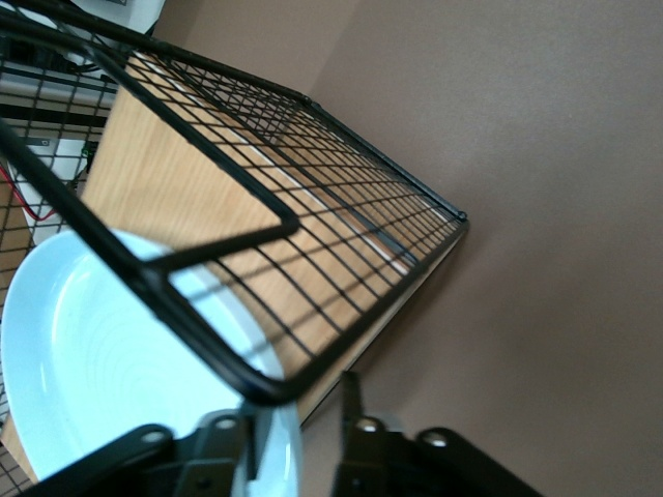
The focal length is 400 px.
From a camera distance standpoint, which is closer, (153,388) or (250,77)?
(153,388)

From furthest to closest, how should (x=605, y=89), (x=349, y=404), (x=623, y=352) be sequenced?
(x=623, y=352), (x=605, y=89), (x=349, y=404)

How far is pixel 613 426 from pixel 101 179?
1.141 ft

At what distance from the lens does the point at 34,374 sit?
0.218 metres

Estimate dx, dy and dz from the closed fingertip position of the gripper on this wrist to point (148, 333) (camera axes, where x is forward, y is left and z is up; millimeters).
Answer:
(24, 76, 20)

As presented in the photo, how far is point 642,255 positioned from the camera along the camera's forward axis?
24.5 centimetres

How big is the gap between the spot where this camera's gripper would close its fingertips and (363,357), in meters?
0.185

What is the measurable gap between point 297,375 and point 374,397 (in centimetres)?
30.3

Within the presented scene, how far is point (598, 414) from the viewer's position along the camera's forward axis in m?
0.273

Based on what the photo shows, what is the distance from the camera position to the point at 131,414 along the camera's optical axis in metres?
0.204

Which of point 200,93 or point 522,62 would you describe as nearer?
point 200,93

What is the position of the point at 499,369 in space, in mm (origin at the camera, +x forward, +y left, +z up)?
(296, -123, -88)

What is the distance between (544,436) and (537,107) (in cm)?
23.2

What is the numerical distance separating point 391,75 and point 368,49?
1.05 inches

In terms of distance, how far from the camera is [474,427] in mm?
312

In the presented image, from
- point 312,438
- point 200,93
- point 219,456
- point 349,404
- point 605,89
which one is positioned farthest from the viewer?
point 312,438

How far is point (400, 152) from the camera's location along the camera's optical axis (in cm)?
29.8

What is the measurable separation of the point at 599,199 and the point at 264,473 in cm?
24.6

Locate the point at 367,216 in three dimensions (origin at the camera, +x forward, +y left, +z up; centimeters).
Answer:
(15.9, -1.3, 1.3)

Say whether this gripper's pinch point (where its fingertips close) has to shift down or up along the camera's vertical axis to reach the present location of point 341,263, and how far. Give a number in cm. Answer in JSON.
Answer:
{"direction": "up", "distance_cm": 5.6}

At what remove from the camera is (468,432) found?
315 millimetres

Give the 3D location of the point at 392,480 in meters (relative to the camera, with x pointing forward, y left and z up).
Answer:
(0.096, -0.014, -0.056)

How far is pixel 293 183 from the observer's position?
14.3 centimetres

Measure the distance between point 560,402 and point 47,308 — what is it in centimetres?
32.9

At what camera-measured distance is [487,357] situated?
298mm

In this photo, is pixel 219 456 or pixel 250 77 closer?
pixel 219 456

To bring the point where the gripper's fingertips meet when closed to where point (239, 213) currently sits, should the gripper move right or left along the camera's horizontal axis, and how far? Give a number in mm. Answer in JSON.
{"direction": "left", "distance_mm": 27}
